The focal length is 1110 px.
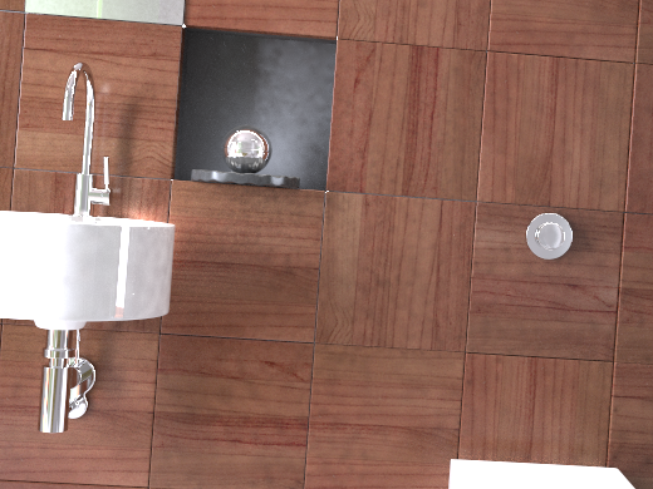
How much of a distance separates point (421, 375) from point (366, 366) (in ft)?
0.38

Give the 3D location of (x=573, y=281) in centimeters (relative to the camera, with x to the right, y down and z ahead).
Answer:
(52, 8, 232)

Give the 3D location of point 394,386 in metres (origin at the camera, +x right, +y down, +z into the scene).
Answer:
(0.14, 0.30, 2.34)

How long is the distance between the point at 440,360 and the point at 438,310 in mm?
105

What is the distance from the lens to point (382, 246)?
7.63ft

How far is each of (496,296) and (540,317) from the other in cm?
10

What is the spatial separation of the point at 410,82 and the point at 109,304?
774mm

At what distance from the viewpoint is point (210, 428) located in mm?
2354

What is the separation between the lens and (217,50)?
2.43 metres

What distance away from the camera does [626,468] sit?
232cm

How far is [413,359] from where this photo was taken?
2.34 meters

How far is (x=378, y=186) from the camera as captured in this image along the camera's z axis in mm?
2322

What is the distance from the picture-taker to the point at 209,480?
2.36 metres

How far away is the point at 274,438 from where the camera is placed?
7.72 ft

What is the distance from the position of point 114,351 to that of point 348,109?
0.69m

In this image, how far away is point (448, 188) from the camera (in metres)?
2.32

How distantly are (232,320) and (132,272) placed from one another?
38cm

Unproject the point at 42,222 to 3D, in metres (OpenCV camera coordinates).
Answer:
(-0.47, -0.04, 1.93)
